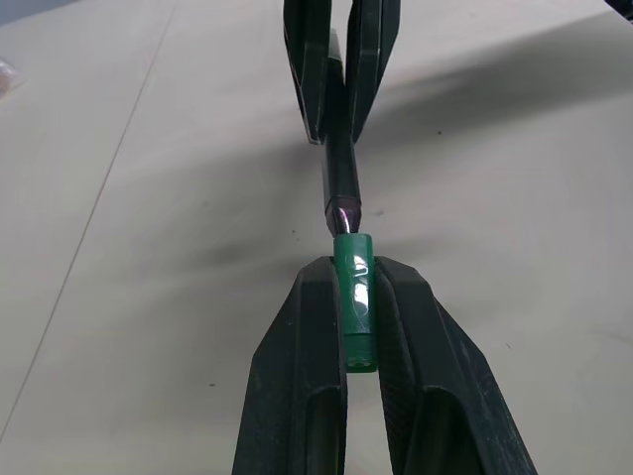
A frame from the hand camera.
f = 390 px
(1) Which is the more distant of pixel (169, 49) and pixel (129, 113)?
Solution: Pixel (169, 49).
(2) How far apart are pixel (290, 348) and pixel (450, 408) in real space, point to point?
Solution: 3 cm.
(3) How far into the scene is pixel (450, 408), counting from the camera?
Solution: 6 cm.
